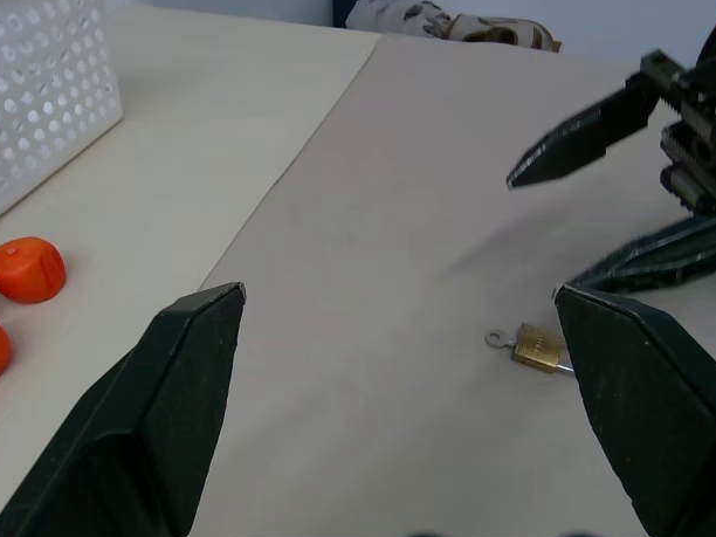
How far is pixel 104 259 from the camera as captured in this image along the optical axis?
29.6 centimetres

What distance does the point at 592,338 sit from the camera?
0.291ft

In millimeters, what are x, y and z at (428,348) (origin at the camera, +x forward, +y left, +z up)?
(246, -38, -43)

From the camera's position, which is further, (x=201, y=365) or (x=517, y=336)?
(x=517, y=336)

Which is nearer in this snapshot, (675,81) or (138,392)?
(138,392)

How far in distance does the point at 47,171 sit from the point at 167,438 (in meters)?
0.366

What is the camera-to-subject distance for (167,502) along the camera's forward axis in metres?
0.065

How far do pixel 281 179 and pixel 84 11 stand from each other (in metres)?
0.189

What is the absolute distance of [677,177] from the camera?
0.200 m

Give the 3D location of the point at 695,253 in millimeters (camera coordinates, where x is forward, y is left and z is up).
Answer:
(174, -131, 6)

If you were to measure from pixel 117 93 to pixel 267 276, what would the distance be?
0.794ft

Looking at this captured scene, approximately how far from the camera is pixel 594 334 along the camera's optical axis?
0.289 ft

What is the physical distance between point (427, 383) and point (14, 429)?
203 mm

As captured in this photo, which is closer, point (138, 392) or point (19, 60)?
point (138, 392)

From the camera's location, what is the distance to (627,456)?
0.251 feet

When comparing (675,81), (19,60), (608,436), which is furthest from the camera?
(19,60)

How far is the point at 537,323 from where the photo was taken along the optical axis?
0.844 feet

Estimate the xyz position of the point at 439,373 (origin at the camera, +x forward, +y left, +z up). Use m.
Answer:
(0.235, -0.042, -0.054)

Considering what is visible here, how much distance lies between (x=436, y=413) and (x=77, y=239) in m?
0.263

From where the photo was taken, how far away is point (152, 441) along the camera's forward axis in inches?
2.36

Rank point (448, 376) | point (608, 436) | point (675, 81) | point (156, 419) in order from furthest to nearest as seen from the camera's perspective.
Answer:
1. point (448, 376)
2. point (675, 81)
3. point (608, 436)
4. point (156, 419)

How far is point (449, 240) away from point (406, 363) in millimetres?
103

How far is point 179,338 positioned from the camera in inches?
2.78
